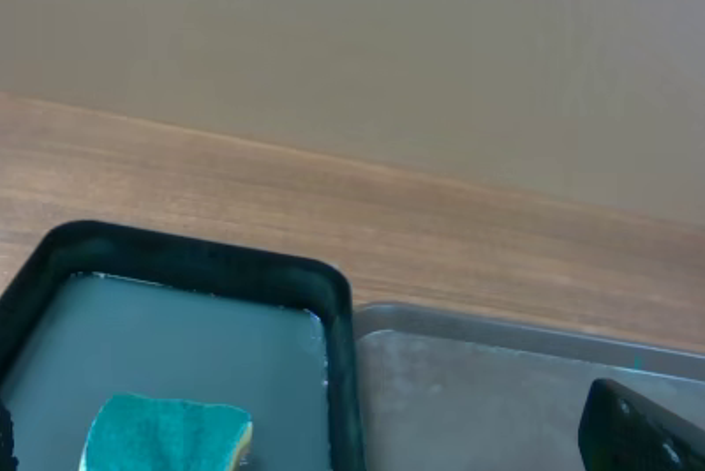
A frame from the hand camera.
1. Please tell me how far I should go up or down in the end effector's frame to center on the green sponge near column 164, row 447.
Down by 12.4 cm.
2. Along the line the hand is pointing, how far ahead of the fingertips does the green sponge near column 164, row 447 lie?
10.1 cm.
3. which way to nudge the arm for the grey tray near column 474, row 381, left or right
Right.
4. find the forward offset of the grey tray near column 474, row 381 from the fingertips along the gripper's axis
20.4 cm.
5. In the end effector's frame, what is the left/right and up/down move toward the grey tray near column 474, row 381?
Right by 11.1 cm, down by 18.2 cm.
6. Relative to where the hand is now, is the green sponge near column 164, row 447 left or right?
Left.
